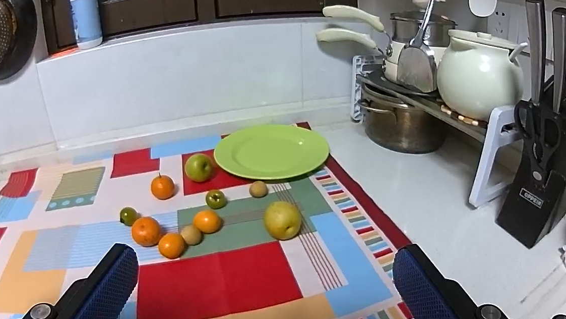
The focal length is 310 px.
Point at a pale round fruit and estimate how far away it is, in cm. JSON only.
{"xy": [189, 232], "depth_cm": 39.1}
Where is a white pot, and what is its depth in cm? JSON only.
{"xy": [481, 77], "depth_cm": 36.4}
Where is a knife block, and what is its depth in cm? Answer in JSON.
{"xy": [525, 223], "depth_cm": 32.2}
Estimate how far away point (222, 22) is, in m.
0.653
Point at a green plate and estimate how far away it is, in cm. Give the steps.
Pixel: (267, 153)
Edges: (214, 152), (328, 152)
Size in the image = 328 - 214 = 114 px
Physical size ~ 21.9 cm
Depth = focal length * physical size / size in the image = 310 * 21.9 / 114 = 59.6 cm
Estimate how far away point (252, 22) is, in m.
0.633
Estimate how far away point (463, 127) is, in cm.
40.6
